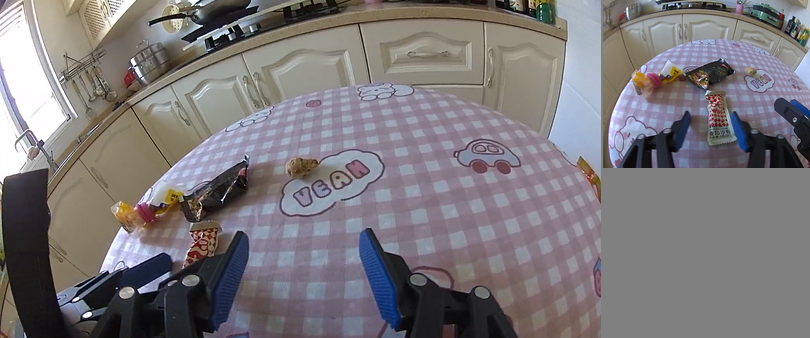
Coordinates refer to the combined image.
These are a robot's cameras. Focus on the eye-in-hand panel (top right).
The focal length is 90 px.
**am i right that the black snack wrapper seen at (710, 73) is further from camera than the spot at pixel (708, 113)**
yep

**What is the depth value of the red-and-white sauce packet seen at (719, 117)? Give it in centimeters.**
The red-and-white sauce packet seen at (719, 117) lies at roughly 11.9cm from the camera.

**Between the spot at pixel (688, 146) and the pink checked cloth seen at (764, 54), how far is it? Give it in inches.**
Measured in 3D, the distance from the pink checked cloth seen at (764, 54) to the spot at pixel (688, 146) is 13.1in.

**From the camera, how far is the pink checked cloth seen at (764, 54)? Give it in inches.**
The distance from the camera to the pink checked cloth seen at (764, 54) is 10.6in.

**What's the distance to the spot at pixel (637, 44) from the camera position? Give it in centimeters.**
The estimated depth of the spot at pixel (637, 44) from the camera is 76.1cm.

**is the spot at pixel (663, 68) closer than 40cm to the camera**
yep

